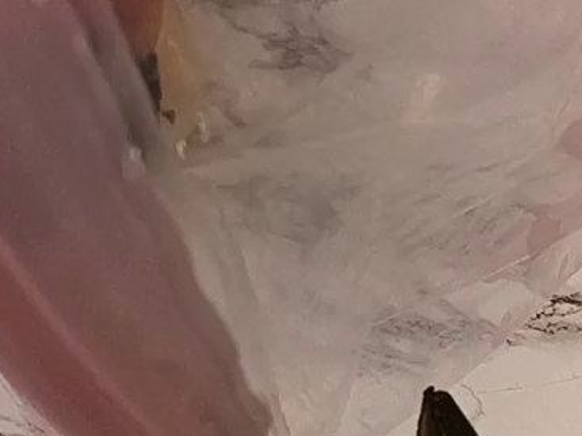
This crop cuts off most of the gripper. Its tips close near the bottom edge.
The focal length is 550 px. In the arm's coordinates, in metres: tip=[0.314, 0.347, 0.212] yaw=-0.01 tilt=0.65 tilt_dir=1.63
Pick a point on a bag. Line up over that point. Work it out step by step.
Bag: pixel (432, 89)
Spot straight below the gripper: (345, 313)
Gap right in the image ≈ 0.053 m
Gap up in the image ≈ 0.129 m
Image right, in the arm's axes = (cos(yaw), sin(yaw)) = (cos(-0.01), sin(-0.01)) = (1.000, -0.010)
Image up, in the arm's axes = (-sin(yaw), cos(yaw)) = (0.010, 1.000)
Move = gap right × image right + gap up × image up = 0.053 × (1.000, -0.010) + 0.129 × (0.010, 1.000) = (0.054, 0.128) m
Goal = tip + move = (0.314, 0.347) + (0.054, 0.128) = (0.368, 0.475) m
Distance to move = √(0.054² + 0.128²) = 0.139 m
Already lined up (within 0.02 m)? 0.139 ≥ 0.02, so no
